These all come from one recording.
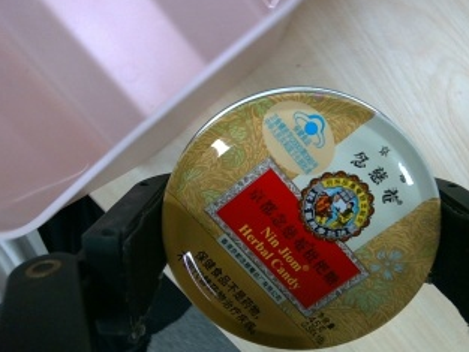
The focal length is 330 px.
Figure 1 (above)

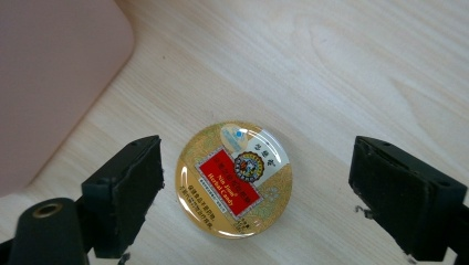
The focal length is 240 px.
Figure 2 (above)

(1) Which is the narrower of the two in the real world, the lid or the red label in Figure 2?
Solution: red label
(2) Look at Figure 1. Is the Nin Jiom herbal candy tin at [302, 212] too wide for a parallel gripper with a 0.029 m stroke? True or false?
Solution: True
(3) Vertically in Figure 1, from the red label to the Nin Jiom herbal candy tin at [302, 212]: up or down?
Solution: up
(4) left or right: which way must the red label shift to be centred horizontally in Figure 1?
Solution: left
